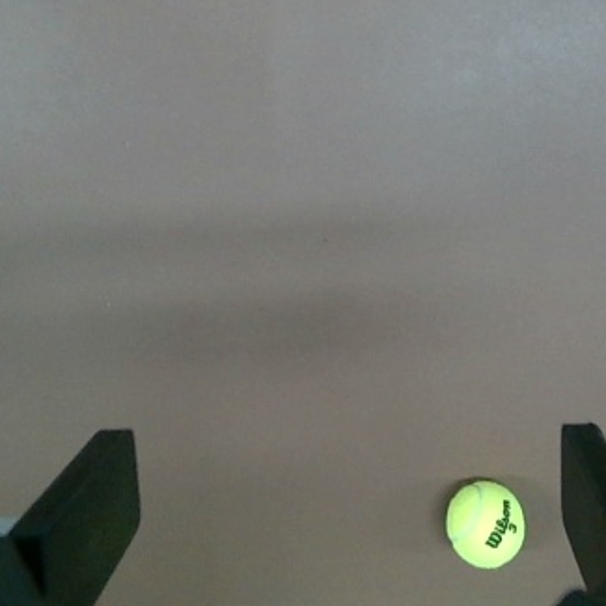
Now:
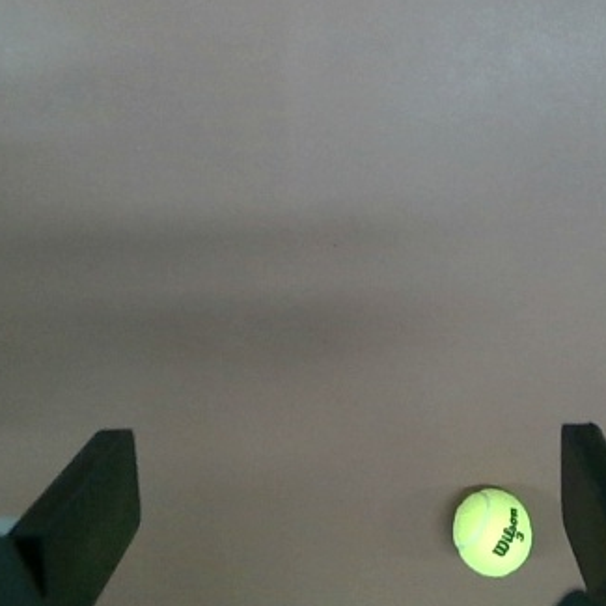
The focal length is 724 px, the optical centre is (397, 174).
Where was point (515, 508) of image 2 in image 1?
[508, 499]
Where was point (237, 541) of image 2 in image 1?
[231, 537]
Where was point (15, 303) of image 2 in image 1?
[6, 302]
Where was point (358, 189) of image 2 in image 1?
[347, 183]
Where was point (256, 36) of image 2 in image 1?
[242, 31]
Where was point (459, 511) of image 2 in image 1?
[452, 504]
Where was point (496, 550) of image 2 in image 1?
[489, 542]
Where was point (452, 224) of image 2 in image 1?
[441, 217]
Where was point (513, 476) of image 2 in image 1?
[507, 468]
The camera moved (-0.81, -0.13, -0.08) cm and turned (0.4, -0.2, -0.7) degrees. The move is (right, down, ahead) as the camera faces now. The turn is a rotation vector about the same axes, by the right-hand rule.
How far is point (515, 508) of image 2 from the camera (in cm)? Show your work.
Same point in image 1: (508, 499)
Lens distortion: small
Corrected for the turn = (508, 499) rotated by (-0.4, 0.2, 0.7) degrees = (507, 507)
Disparity in x = 507 - 515 = -8 px, too small to triangulate
Depth ≈ 61.8 cm
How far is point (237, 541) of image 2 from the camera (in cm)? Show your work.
Same point in image 1: (231, 537)
Lens distortion: small
Corrected for the turn = (231, 537) rotated by (-0.4, 0.2, 0.7) degrees = (229, 541)
Disparity in x = 229 - 237 = -8 px, too small to triangulate
Depth ≈ 67.1 cm
